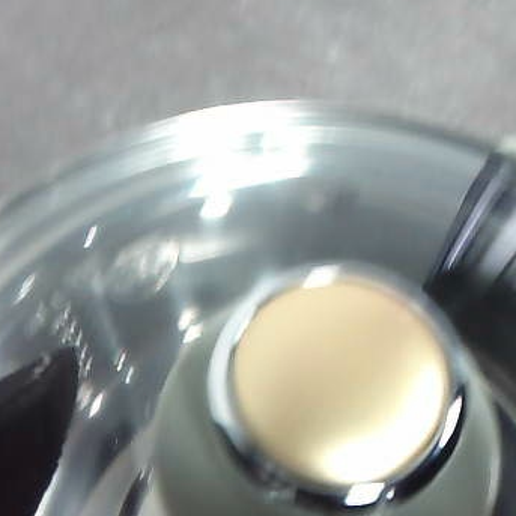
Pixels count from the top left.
Compute the distance between the fingertips and the knob near 337,393. Report lengths in centimeters.
Answer: 0.8 cm
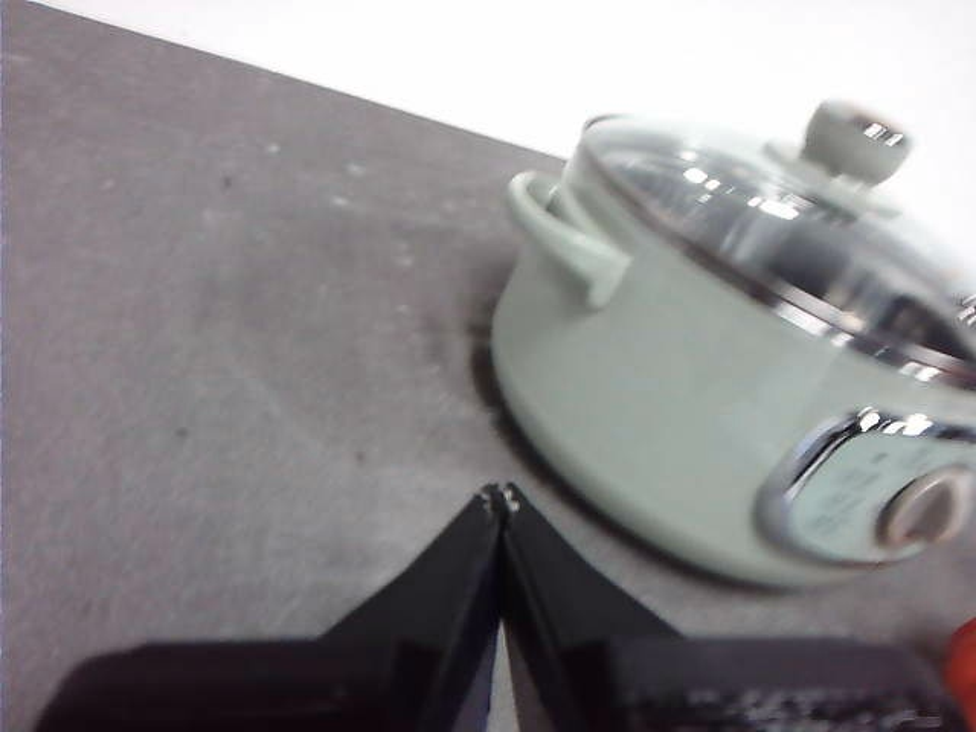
Compute the distance between the fingertips and the pot near 687,429.
a) 16.5 cm
b) 11.5 cm
Answer: a
